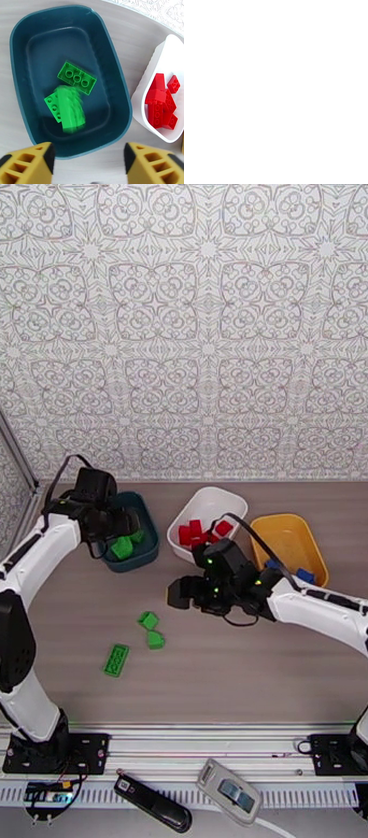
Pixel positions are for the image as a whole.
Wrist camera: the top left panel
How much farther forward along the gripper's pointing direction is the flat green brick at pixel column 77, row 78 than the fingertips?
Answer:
approx. 145 millimetres
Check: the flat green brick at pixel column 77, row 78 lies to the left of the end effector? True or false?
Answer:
true
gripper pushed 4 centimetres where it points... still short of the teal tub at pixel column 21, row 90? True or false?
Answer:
true
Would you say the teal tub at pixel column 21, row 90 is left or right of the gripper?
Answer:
left
